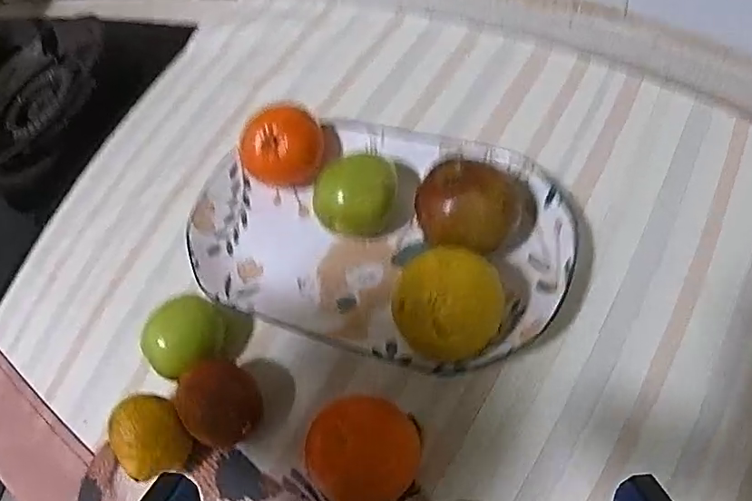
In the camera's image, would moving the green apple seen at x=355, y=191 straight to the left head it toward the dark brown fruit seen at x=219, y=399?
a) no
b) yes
b
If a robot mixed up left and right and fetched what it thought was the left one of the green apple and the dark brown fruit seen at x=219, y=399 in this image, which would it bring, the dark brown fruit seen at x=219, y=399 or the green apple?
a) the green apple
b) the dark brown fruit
a
